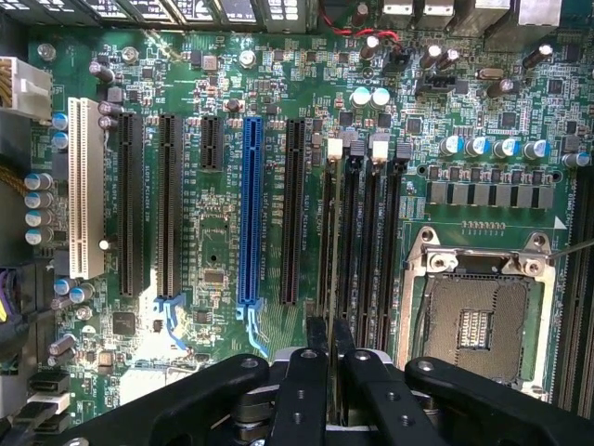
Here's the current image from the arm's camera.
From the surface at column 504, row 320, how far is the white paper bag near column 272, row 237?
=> There isn't a white paper bag in this view.
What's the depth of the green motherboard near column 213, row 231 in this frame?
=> Looks like 7.3 inches.
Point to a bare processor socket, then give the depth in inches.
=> column 475, row 321, 7.3 inches
